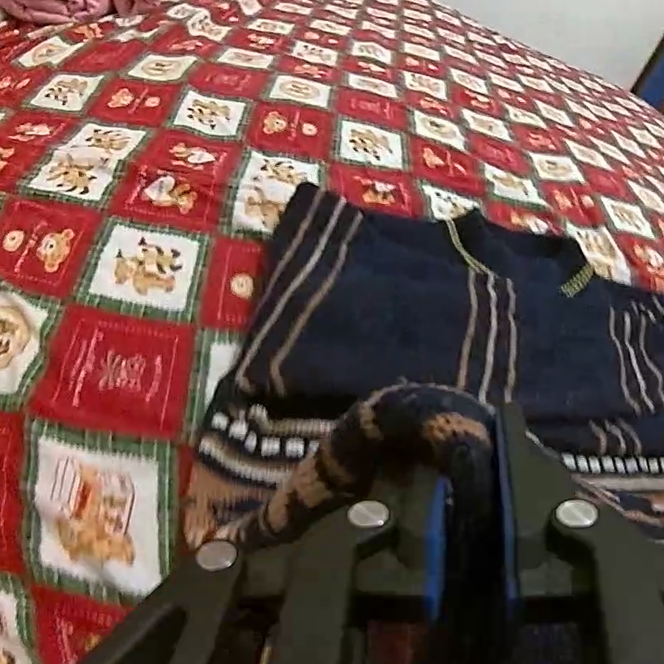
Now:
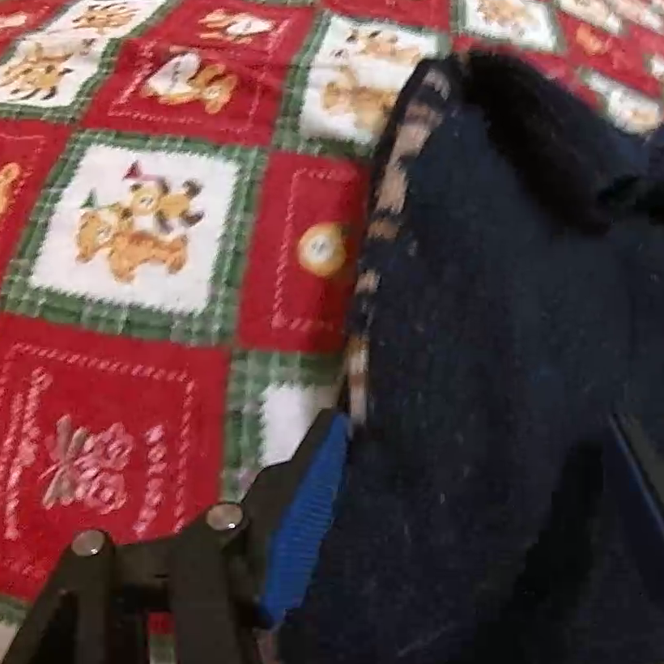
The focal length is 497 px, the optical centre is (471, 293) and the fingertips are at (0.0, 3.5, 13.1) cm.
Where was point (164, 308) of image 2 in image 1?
[163, 307]
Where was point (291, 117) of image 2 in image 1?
[227, 217]
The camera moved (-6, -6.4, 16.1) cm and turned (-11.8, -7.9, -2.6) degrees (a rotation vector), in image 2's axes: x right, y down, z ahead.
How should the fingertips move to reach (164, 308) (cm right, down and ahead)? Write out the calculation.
Same point in image 1: (163, 307)
Lens distortion: large, but it has little effect on this depth
Corrected for the turn = (163, 307) rotated by (11.8, 7.9, 2.6) degrees = (249, 194)
Parallax in y = 194 - 308 = -114 px
Pixels from centre = 194 - 293 = -99 px
Depth = (focal length * move down - pixels from centre * move ahead) / parallax = (497 * (-6.4) - (-99) * 16.1) / (-114) = (-3180.8 - (-1593.9)) / (-114) = -1586.9 / (-114) = 13.9 cm
Right of the camera: about -10.0 cm
Down from the camera: about 0.5 cm
From the fingertips = (right, down, depth) - fingertips = (-10.0, 0.5, 13.9) - (0.0, 3.5, 13.1) = (-10.0, -3.0, 0.8) cm
Between the fingers? no
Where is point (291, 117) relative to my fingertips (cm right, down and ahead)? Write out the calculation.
Same point in image 1: (227, 217)
Lens distortion: too large to triangulate
Depth: about 20.8 cm
Right of the camera: about -8.3 cm
Down from the camera: about -8.1 cm
From the fingertips = (right, down, depth) - fingertips = (-8.3, -8.1, 20.8) - (0.0, 3.5, 13.1) = (-8.3, -11.6, 7.7) cm
Between the fingers? no
